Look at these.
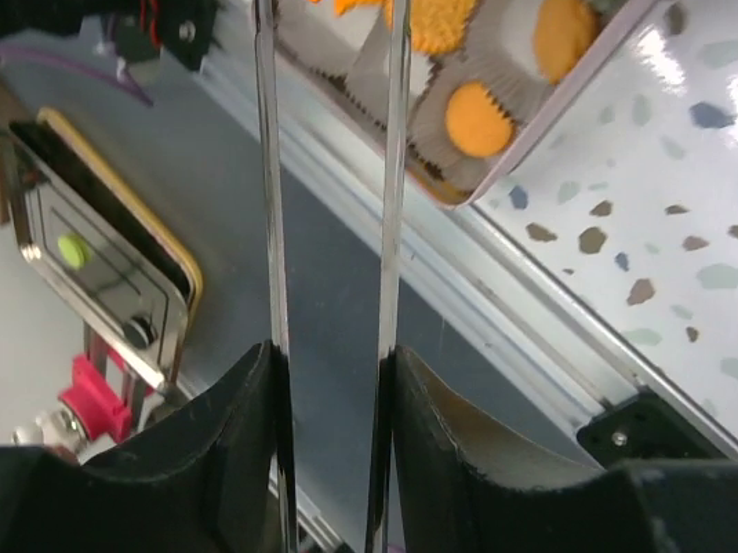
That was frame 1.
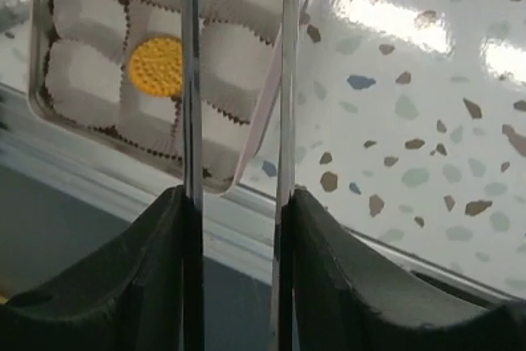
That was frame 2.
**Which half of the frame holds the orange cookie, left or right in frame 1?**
Right.

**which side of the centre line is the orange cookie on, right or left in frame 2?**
Left.

